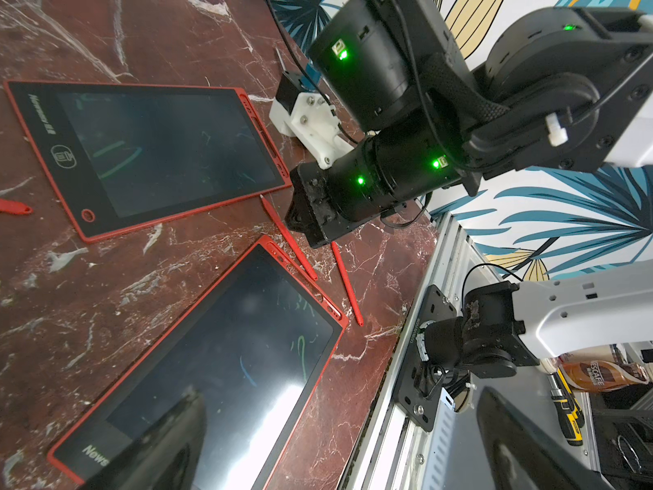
**Could you estimate how far the spot at [507, 215] is from the camera?**
0.551 m.

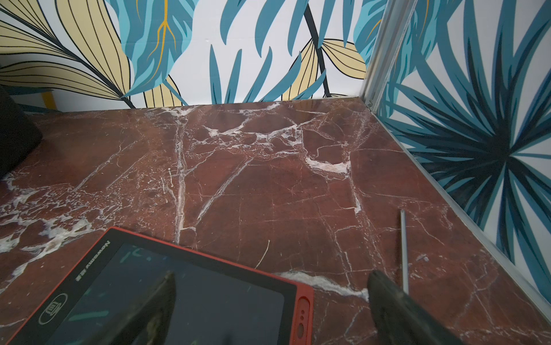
**Could you estimate how far the spot at [137, 159] is from the camera?**
0.291 m.

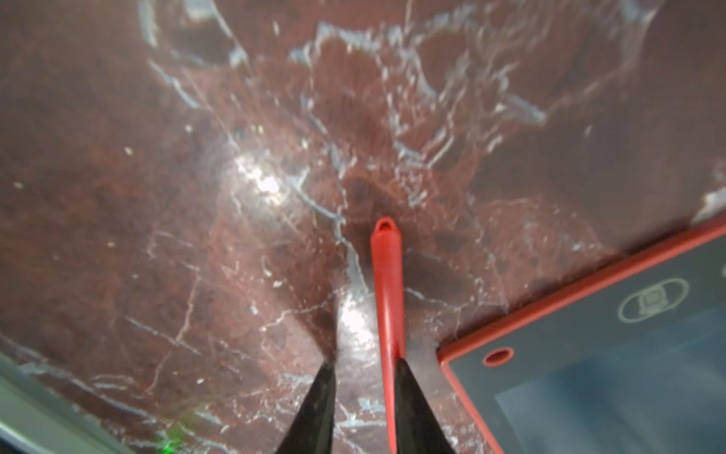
**Could you estimate how far the spot at [67, 382] is from the camera?**
0.103 m.

